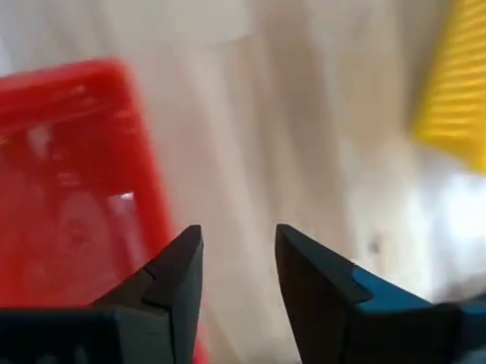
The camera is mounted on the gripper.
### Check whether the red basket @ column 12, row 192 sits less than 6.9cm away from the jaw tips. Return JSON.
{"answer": false}

